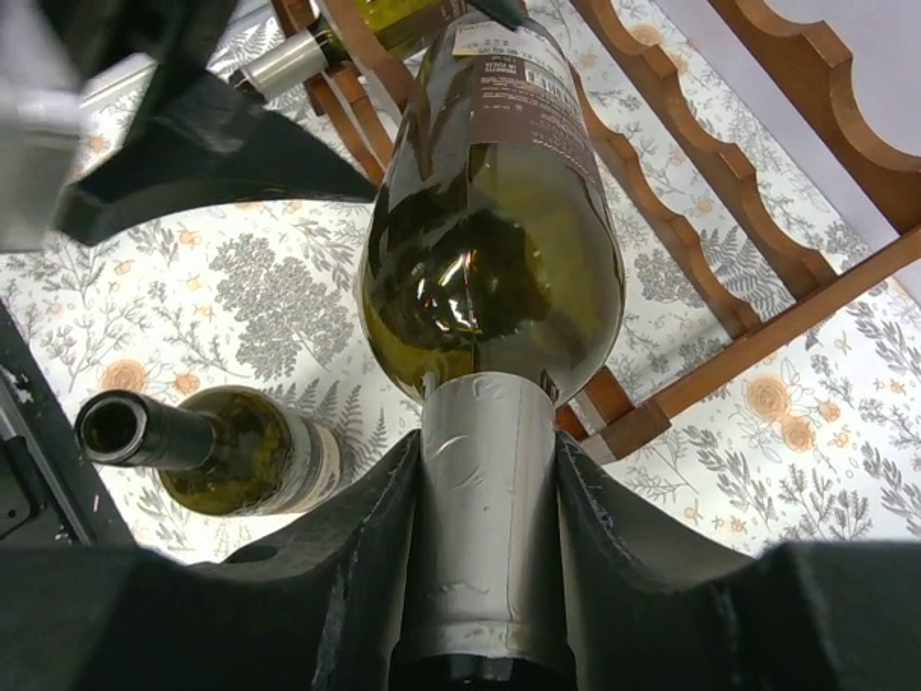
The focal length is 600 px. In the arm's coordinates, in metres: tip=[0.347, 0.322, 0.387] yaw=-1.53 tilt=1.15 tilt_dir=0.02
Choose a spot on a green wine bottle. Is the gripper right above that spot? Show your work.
Green wine bottle: pixel (405, 26)
Going straight down, the gripper lands at: (484, 448)
Gap right in the picture ≈ -0.050 m
Gap up in the picture ≈ 0.335 m
Picture right, in the arm's axes = (cos(yaw), sin(yaw)) = (cos(-1.53), sin(-1.53)) = (0.041, -0.999)
Picture up, in the arm's axes = (-sin(yaw), cos(yaw)) = (0.999, 0.041)
Move = gap right * picture right + gap up * picture up = -0.050 * (0.041, -0.999) + 0.335 * (0.999, 0.041) = (0.333, 0.064) m
Goal = tip + move = (0.347, 0.322) + (0.333, 0.064) = (0.680, 0.386) m
Length of the move = sqrt(0.333^2 + 0.064^2) = 0.339 m
Lined up (within 0.02 m)? 0.339 >= 0.02, so no
